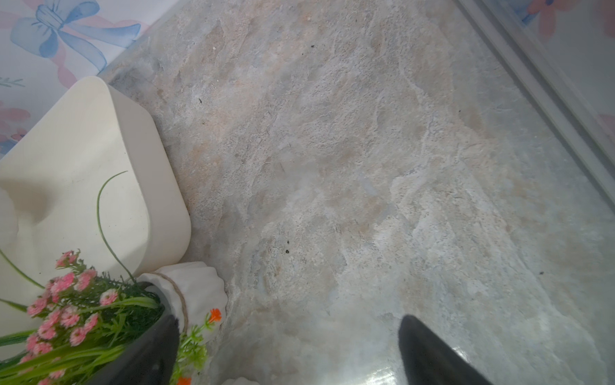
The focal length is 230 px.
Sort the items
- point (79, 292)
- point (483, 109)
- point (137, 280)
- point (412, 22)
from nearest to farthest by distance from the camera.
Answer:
point (79, 292), point (137, 280), point (483, 109), point (412, 22)

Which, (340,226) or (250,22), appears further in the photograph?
(250,22)

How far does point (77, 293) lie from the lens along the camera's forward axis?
0.15 m

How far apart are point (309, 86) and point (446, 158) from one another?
0.597 feet

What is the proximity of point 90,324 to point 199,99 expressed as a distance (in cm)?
29.6

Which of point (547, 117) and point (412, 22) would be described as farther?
point (412, 22)

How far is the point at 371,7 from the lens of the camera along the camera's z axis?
30.1 cm

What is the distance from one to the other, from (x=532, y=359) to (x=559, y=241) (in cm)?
10.1

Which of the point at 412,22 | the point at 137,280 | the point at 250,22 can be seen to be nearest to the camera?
the point at 137,280

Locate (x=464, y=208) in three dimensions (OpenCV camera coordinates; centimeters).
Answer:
(15.9, 1.6, 24.8)

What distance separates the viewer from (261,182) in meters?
0.30

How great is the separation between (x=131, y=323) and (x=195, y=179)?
19.8cm

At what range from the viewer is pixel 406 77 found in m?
0.28

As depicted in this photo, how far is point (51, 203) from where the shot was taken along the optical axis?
1.279 feet

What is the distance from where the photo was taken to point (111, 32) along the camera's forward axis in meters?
0.39

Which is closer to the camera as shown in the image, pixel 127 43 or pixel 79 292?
pixel 79 292

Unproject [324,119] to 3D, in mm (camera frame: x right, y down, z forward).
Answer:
(20, -86, 296)

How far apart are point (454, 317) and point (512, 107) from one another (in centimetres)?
20.6

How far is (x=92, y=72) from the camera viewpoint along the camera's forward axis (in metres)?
0.42

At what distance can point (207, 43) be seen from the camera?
0.36m

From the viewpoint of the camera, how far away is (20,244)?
36.9 centimetres

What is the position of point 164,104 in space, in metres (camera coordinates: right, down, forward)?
(-0.234, -0.133, 0.363)

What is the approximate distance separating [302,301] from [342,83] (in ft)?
0.83
